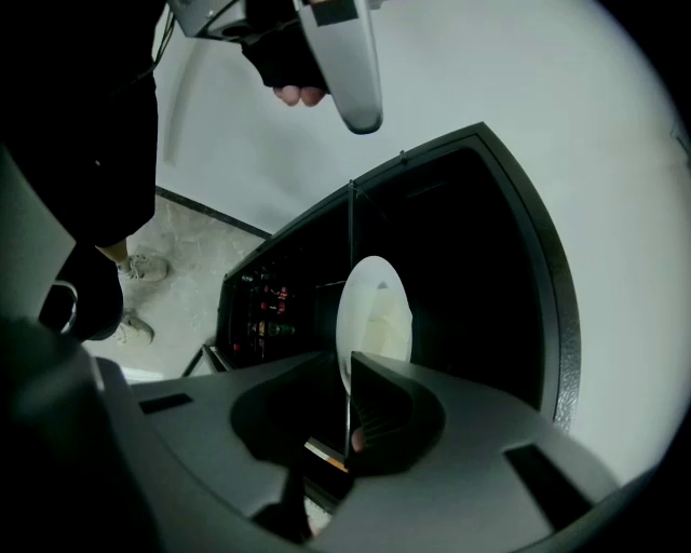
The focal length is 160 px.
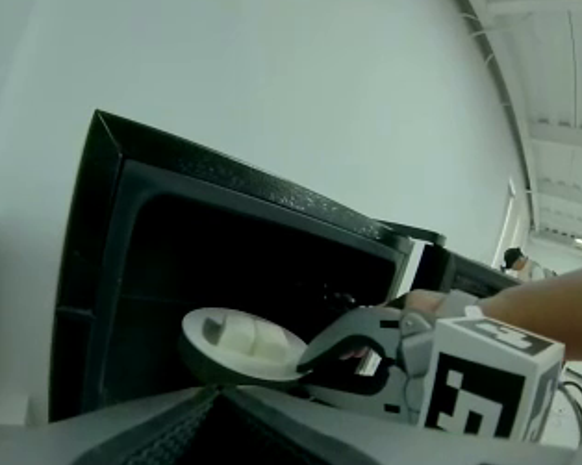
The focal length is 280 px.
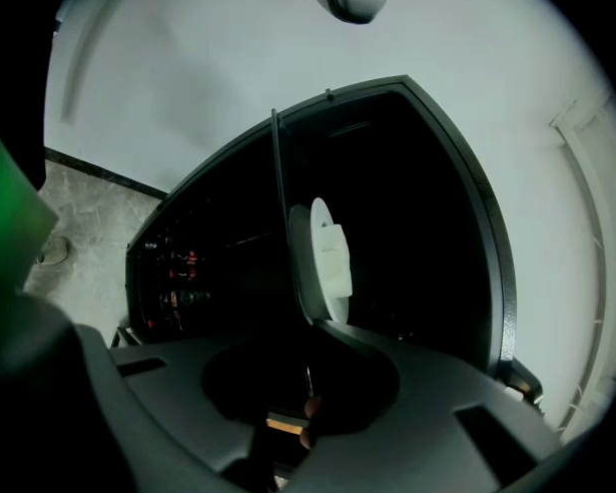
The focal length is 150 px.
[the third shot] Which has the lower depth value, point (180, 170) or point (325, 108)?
point (325, 108)

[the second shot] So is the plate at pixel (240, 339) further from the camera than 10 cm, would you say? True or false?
True

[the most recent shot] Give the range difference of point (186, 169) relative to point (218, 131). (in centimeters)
9.8

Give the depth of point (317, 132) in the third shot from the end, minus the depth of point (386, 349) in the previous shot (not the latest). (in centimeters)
18.3

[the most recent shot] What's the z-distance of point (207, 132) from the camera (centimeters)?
38.4

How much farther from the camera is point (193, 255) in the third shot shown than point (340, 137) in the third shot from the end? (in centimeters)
10.5

